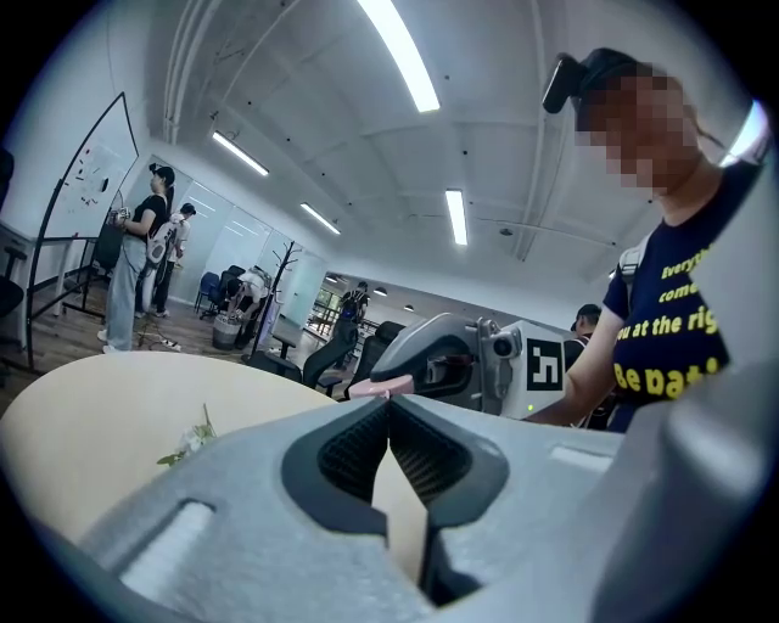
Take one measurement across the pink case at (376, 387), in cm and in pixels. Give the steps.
True size ≈ 4.8 cm
Opposite edges: (348, 391), (412, 384)
Size in pixels = √((412 − 348)² + (391 − 384)²) = 64 px
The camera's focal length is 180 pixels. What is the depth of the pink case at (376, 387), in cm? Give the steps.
Distance from the camera = focal length × true size ÷ size in pixels = 180 × 4.8 ÷ 64 = 13.5 cm
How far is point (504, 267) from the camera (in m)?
3.572
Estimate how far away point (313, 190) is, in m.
3.883
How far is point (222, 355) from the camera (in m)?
1.840
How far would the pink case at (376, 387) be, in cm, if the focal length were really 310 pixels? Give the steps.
Distance from the camera = focal length × true size ÷ size in pixels = 310 × 4.8 ÷ 64 = 23.2 cm
